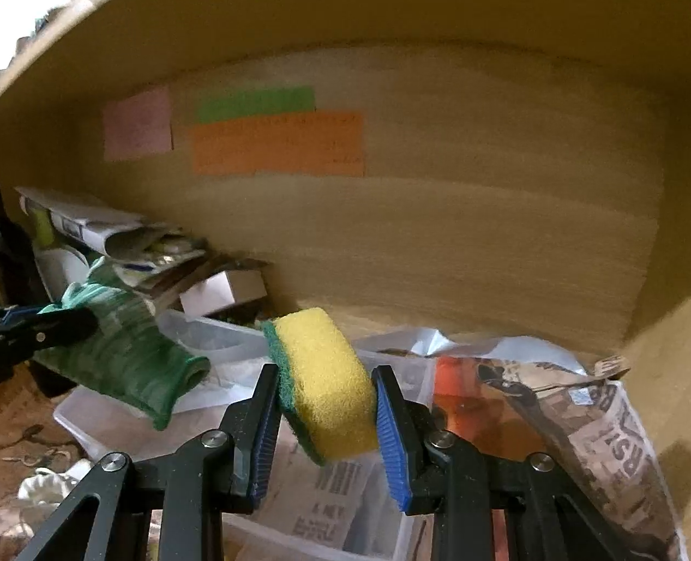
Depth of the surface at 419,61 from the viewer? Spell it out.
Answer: two hundred forty-seven millimetres
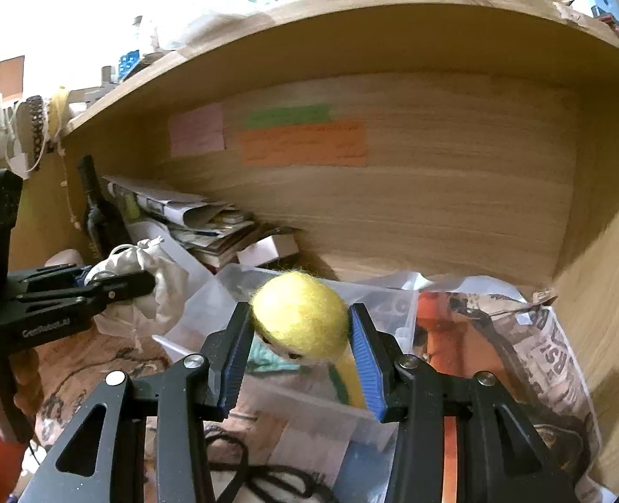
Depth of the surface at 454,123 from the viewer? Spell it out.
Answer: two hundred seventy-three millimetres
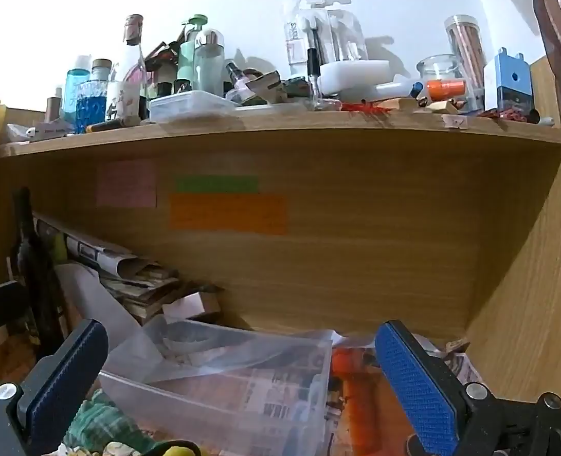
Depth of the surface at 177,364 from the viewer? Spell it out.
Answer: four hundred twenty-seven millimetres
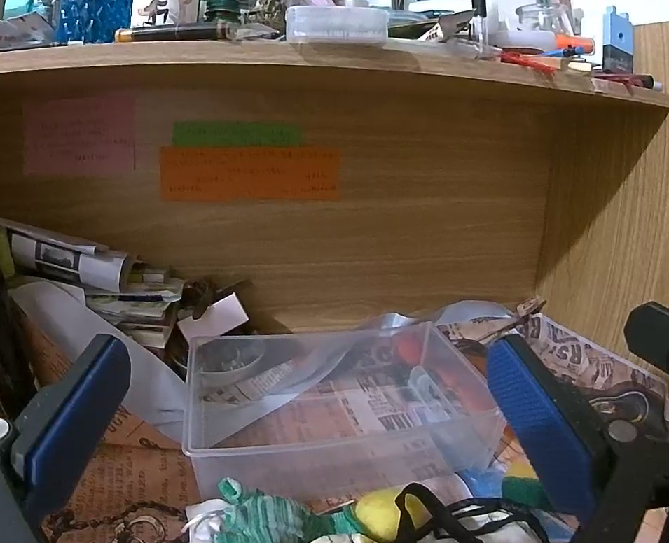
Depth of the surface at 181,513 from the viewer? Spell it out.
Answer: two hundred eighty-four millimetres
